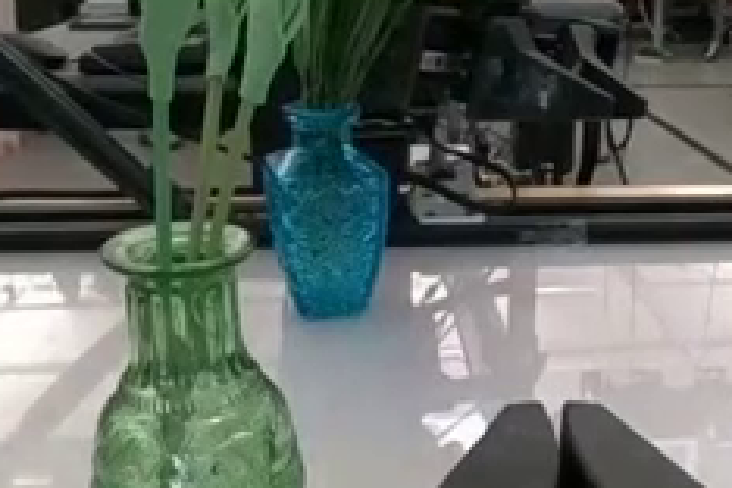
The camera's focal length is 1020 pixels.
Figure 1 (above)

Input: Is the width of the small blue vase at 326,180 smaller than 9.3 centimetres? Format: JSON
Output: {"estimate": true}
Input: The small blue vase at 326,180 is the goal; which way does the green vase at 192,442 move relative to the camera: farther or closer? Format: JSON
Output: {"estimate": "farther"}
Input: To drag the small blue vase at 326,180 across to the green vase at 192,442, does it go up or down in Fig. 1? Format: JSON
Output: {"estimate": "down"}
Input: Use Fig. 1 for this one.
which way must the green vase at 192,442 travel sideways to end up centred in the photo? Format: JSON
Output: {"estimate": "right"}
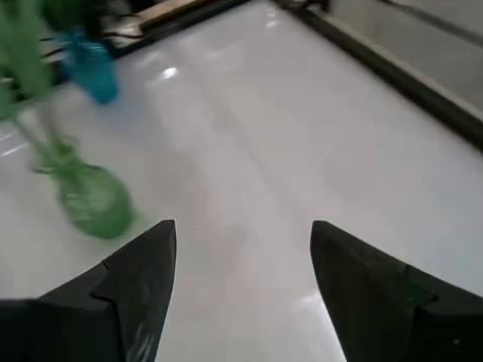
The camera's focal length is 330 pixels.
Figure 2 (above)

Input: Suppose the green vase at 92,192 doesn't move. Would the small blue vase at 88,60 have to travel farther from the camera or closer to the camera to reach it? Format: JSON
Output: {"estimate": "closer"}
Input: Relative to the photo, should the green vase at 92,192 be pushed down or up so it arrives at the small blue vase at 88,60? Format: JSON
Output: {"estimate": "up"}
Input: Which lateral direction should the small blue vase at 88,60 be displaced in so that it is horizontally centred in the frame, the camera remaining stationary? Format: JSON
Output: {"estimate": "right"}
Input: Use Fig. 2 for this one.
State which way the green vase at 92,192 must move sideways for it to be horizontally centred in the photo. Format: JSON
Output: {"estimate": "right"}
